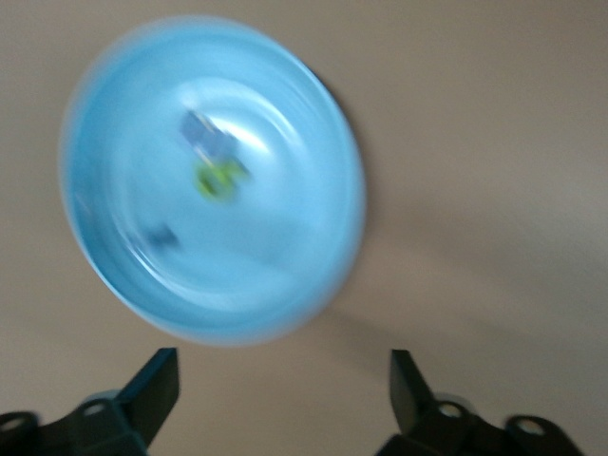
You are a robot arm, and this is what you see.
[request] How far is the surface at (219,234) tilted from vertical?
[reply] 89 degrees
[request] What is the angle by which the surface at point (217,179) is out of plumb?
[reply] 85 degrees
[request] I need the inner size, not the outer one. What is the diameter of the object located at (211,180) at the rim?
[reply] 19 centimeters
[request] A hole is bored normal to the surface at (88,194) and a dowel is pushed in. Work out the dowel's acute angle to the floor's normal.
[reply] 32 degrees
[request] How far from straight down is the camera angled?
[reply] 15 degrees
